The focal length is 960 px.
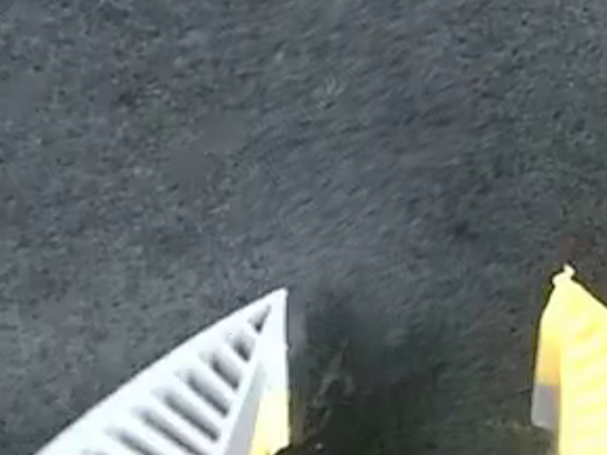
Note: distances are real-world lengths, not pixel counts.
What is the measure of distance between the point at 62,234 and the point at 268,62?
0.127 feet

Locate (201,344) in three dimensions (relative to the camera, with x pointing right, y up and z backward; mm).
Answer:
(-12, -14, -115)

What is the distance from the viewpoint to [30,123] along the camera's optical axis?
5.36 inches

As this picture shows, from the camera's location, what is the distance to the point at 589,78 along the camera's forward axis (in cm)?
14.3

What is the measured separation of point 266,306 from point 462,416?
4.8cm

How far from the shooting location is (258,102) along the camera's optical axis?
0.139m

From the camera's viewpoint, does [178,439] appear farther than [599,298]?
No

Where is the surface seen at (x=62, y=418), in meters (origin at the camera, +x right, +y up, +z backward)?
(-0.036, -0.028, -0.146)

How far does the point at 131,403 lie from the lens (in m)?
0.105

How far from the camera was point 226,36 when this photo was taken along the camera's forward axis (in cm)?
13.6

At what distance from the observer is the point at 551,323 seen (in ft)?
0.394

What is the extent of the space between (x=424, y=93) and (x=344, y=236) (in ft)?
0.081

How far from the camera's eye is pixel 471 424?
154 millimetres

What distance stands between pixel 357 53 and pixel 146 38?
0.030 metres

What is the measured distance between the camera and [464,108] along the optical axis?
0.467 feet

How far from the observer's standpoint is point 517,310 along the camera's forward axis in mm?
151

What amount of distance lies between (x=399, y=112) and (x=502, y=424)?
0.054 metres

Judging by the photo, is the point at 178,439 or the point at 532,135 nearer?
the point at 178,439

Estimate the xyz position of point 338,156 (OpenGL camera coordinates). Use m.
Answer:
(0.005, 0.010, -0.142)

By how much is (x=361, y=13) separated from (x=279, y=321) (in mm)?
47
